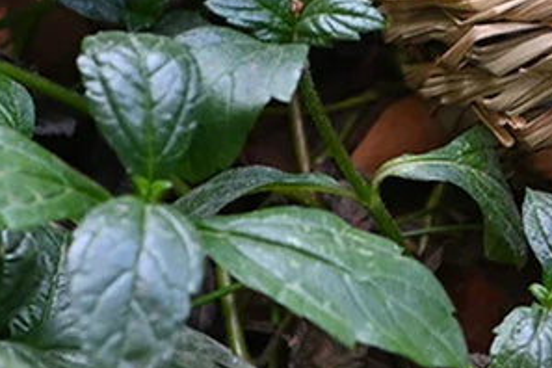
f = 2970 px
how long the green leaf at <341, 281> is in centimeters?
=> I'd guess 4.3 centimeters.
